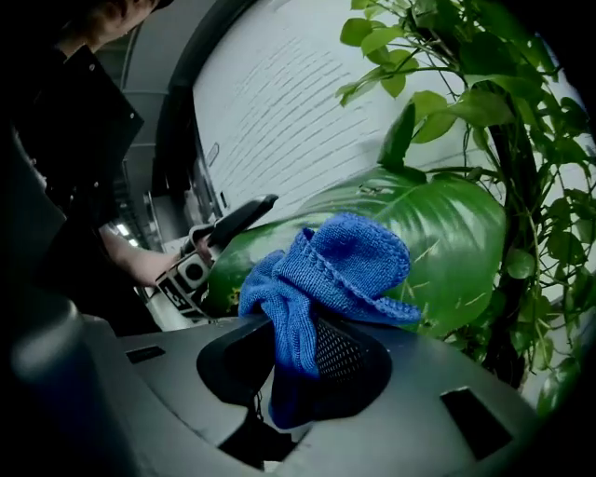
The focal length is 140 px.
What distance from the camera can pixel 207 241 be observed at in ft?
0.56

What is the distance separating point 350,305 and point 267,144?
0.96 meters

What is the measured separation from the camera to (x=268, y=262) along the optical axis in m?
0.10

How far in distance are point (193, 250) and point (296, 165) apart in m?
0.71

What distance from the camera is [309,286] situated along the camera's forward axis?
82mm

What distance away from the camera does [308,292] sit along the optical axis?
0.269 ft

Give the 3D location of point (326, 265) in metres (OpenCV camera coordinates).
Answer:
(0.016, 0.015, 0.079)

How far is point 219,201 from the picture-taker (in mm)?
1287

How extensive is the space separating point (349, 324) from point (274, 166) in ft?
2.95

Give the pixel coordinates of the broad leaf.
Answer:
(439, 243)

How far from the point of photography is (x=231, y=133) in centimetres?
92.5

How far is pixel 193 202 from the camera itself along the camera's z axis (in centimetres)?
230.6

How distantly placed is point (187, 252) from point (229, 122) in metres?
1.29

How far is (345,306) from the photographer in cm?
7.6

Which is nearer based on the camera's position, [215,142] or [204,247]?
[204,247]

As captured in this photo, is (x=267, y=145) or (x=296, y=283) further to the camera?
(x=267, y=145)

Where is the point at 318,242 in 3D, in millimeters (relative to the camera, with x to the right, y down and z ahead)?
(13, 2, 86)

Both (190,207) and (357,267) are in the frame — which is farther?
(190,207)

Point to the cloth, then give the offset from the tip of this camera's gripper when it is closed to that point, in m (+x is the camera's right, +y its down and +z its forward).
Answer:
(327, 270), offset (0.024, -0.035, -0.028)
